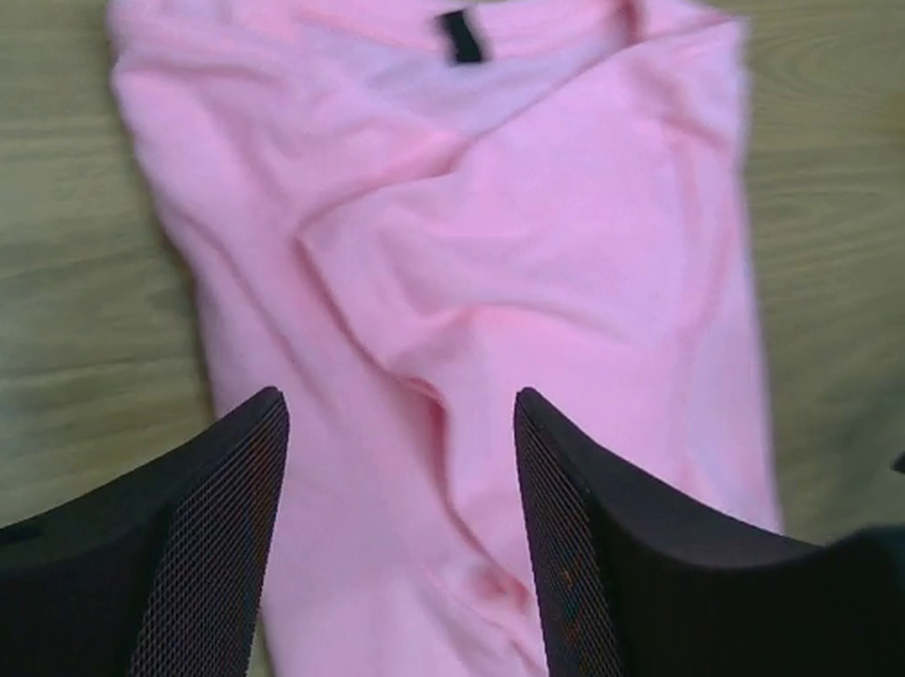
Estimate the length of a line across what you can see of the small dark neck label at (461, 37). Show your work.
Real size ≈ 2.0 cm
Endpoints: (452, 11), (470, 63)
Apparent size = √((470 − 452)² + (63 − 11)²) = 55 px
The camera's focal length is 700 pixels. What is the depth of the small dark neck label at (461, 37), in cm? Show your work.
Distance = focal length × real size ÷ apparent size = 700 × 2.0 ÷ 55 = 25.5 cm
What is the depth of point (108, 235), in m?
0.209
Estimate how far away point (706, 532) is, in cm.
7.2
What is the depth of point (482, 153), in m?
0.269
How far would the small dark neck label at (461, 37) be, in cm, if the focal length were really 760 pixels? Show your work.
Distance = focal length × real size ÷ apparent size = 760 × 2.0 ÷ 55 = 27.6 cm
